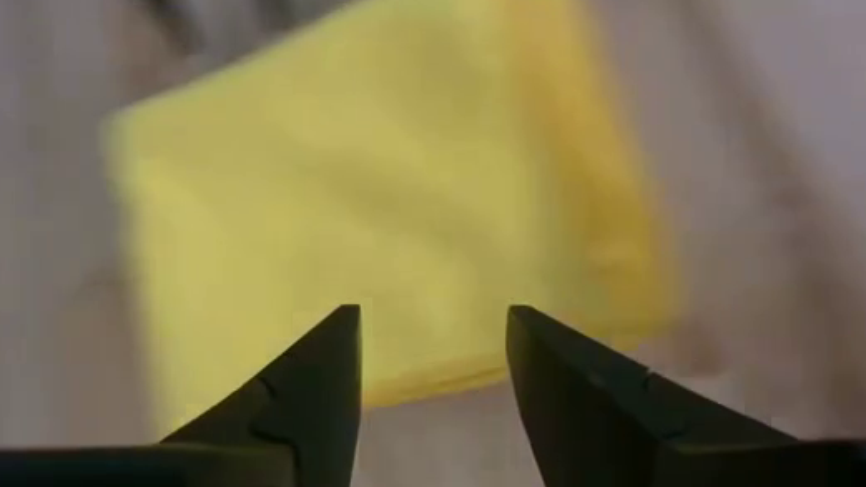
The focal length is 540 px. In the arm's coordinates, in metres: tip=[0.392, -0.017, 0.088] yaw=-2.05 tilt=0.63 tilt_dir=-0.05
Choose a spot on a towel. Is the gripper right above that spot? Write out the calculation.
Towel: pixel (384, 203)
Going straight down, the gripper lands at: (497, 337)
Offset right in the picture ≈ -0.041 m
Offset up in the picture ≈ 0.050 m
Picture right, in the arm's axes = (cos(yaw), sin(yaw)) = (cos(-2.05), sin(-2.05)) = (-0.461, -0.887)
Picture up, in the arm's axes = (-sin(yaw), cos(yaw)) = (0.887, -0.461)
Move = offset right × picture right + offset up × picture up = -0.041 × (-0.461, -0.887) + 0.050 × (0.887, -0.461) = (0.063, 0.013) m
Target = tip + move = (0.392, -0.017) + (0.063, 0.013) = (0.455, -0.004) m
Distance to move = √(0.063² + 0.013²) = 0.064 m
Lined up (within 0.02 m)? 0.064 ≥ 0.02, so no
